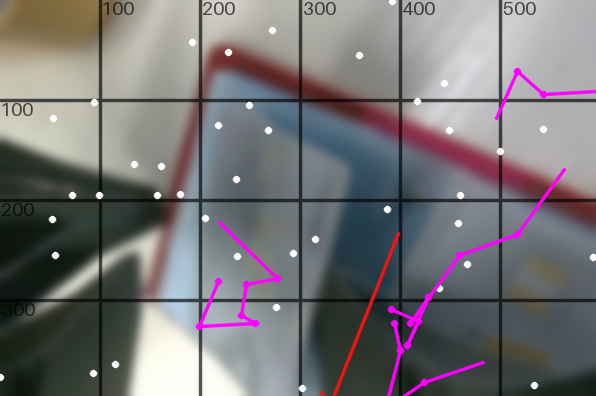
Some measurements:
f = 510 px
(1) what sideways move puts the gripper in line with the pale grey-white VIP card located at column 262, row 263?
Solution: 0.4 inches to the right
